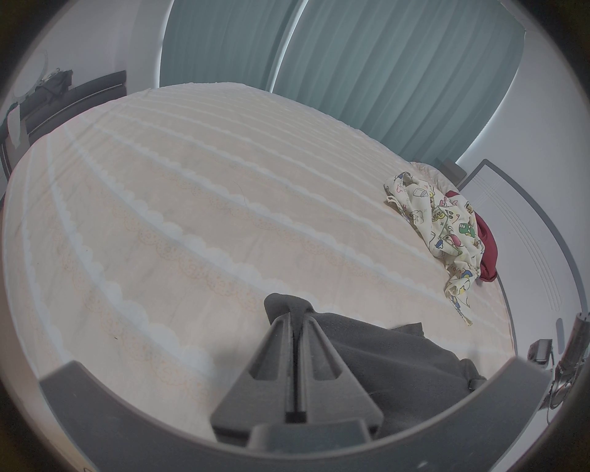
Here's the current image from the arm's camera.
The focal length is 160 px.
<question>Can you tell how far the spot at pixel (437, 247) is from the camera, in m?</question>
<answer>0.253 meters</answer>
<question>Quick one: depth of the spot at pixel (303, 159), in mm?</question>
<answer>298 millimeters</answer>
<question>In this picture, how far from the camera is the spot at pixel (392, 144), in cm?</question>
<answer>115.3 centimeters</answer>
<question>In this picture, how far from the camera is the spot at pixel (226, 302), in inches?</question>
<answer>4.4 inches</answer>
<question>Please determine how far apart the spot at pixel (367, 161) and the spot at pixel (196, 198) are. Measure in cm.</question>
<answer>50.8 centimeters</answer>
